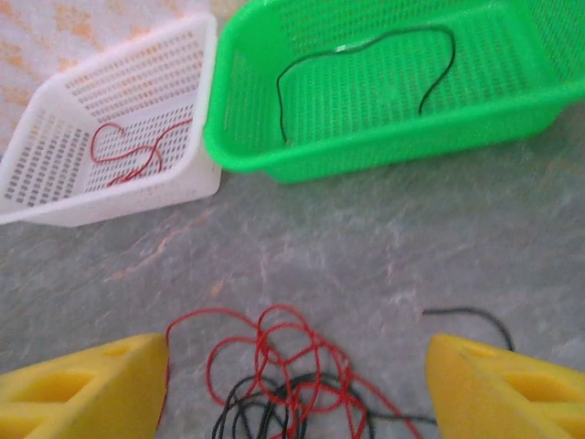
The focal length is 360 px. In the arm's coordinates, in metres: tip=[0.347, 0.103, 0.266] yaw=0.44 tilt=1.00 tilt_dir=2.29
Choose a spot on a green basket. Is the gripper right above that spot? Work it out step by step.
Green basket: pixel (324, 91)
Going straight down, the gripper lands at: (414, 388)
Offset right in the image ≈ -0.059 m
Offset up in the image ≈ 0.349 m
Image right, in the arm's axes = (cos(yaw), sin(yaw)) = (cos(0.44), sin(0.44)) = (0.905, 0.426)
Image up, in the arm's axes = (-sin(yaw), cos(yaw)) = (-0.426, 0.905)
Move = offset right × image right + offset up × image up = -0.059 × (0.905, 0.426) + 0.349 × (-0.426, 0.905) = (-0.202, 0.291) m
Goal = tip + move = (0.347, 0.103) + (-0.202, 0.291) = (0.145, 0.394) m
Length of the move = √((-0.202)² + 0.291²) = 0.354 m
Lined up (within 0.02 m)? 0.354 ≥ 0.02, so no
